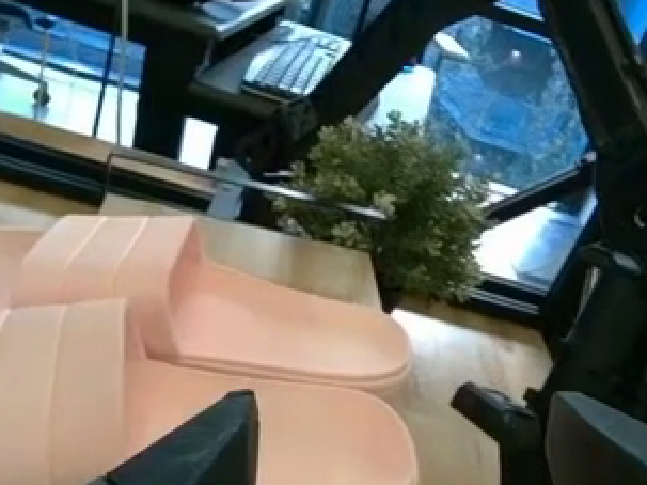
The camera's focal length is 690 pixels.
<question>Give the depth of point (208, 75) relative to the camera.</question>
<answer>104.5 centimeters</answer>
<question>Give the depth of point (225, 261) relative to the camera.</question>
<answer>44.3 centimeters</answer>
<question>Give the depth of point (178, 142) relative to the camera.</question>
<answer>107.0 centimeters</answer>
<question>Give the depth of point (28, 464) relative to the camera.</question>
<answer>22.7 centimeters</answer>
